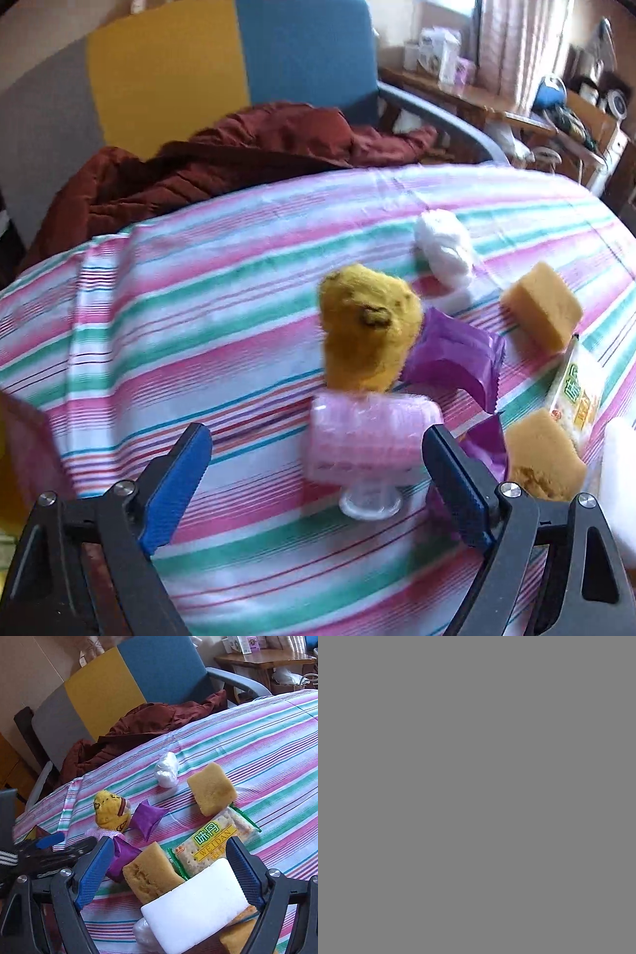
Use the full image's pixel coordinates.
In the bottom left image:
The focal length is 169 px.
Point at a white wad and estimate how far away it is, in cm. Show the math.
Location: (166, 770)
Edges: (154, 768), (178, 770)
Apparent span = sqrt((178 - 154)^2 + (770 - 768)^2) = 24 px
Real span: about 4.2 cm
Depth = focal length * real span / apparent span = 169 * 4.2 / 24 = 29.6 cm
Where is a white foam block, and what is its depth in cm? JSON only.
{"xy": [197, 906], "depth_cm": 11.9}
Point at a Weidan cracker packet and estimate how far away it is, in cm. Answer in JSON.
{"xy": [211, 843], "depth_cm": 18.9}
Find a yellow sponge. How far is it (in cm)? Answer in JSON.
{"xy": [151, 874], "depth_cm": 17.8}
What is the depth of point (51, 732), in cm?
84.5
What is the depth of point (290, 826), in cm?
17.2
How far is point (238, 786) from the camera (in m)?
0.245
